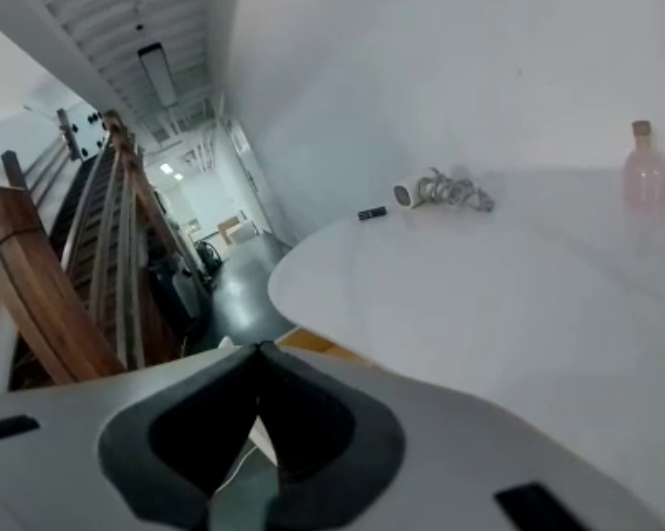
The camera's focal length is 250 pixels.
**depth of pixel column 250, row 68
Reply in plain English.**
Pixel column 250, row 68 sits 4.4 feet from the camera.

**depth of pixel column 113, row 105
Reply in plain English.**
Pixel column 113, row 105 appears at a camera distance of 5.0 feet.

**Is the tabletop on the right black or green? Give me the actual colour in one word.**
White

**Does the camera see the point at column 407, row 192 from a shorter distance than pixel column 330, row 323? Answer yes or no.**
no

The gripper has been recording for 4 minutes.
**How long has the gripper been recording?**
It has been recording for 4 minutes.

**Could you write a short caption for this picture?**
A gripper hovers beside a pale table, with a wooden-railed staircase and a long hallway beyond.

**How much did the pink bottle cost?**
Can't tell from a photo.

